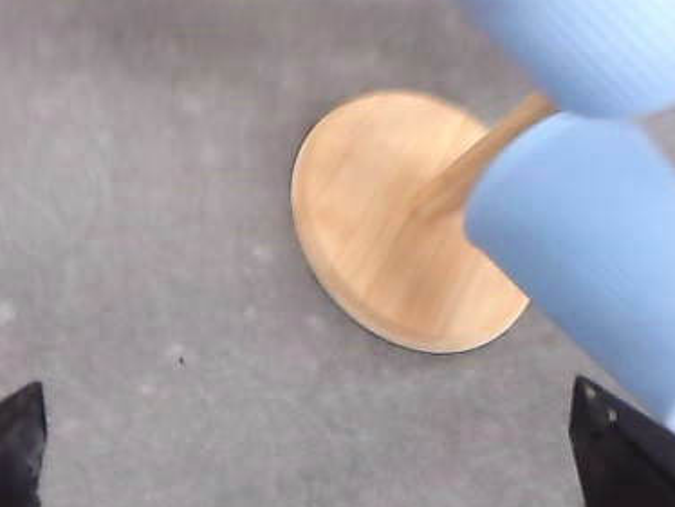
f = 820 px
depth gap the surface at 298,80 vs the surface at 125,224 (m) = 0.074
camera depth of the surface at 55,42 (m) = 0.412
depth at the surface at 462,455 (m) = 0.420
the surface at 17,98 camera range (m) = 0.393
